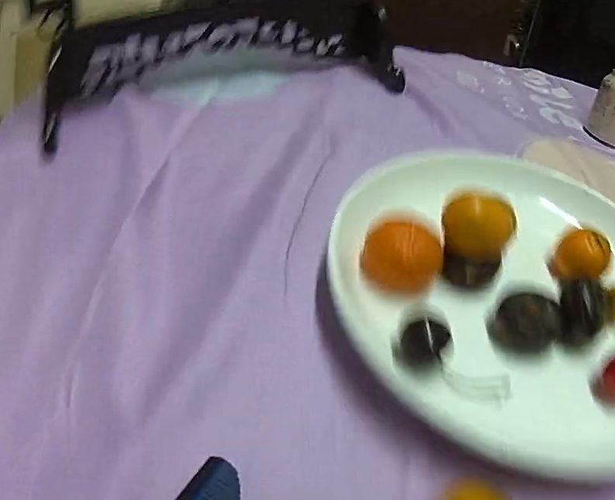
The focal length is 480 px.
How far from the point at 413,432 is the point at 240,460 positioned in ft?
0.27

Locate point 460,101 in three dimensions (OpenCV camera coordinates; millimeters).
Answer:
(165, -173, 506)

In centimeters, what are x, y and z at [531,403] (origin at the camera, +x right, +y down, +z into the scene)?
(11.3, 7.8, 21.4)

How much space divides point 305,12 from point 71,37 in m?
0.25

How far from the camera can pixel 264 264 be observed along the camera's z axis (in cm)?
28.4

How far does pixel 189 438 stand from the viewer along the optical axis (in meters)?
0.20

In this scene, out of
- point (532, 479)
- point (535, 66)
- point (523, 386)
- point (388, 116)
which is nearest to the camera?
point (532, 479)

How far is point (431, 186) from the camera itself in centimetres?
32.8

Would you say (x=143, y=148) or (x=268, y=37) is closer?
(x=143, y=148)

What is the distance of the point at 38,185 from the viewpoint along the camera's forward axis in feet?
1.18

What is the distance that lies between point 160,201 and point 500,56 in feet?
3.54

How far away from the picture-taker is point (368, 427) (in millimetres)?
211

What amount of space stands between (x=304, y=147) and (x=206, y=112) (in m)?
0.12

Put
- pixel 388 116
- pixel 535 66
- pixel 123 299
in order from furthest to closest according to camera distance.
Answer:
pixel 535 66, pixel 388 116, pixel 123 299

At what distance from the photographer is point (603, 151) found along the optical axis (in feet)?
1.52

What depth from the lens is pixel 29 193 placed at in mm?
352

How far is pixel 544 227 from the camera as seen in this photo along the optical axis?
0.32m

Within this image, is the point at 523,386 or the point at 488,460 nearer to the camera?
the point at 488,460

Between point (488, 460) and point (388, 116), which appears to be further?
point (388, 116)

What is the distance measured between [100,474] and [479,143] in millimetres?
412

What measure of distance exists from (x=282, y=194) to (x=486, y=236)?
0.493 ft

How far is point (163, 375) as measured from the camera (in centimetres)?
22.5

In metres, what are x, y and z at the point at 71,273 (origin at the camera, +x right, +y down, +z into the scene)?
(-0.153, 0.009, 0.280)
